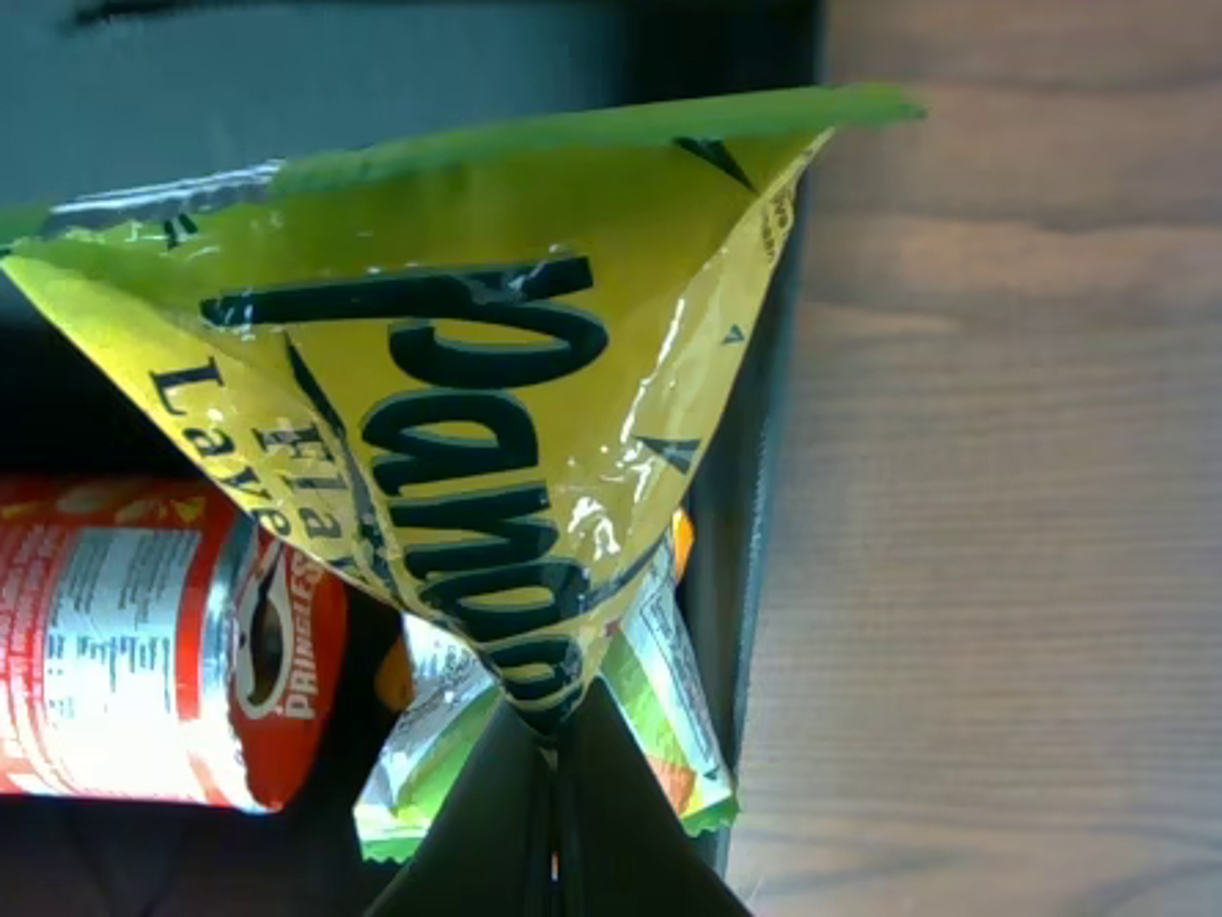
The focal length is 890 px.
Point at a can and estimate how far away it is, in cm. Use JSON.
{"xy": [59, 638], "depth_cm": 15.8}
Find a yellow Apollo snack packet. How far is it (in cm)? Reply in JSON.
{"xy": [473, 479], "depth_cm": 7.3}
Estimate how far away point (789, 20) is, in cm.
15.5
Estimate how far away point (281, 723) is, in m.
0.180
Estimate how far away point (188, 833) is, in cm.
20.4
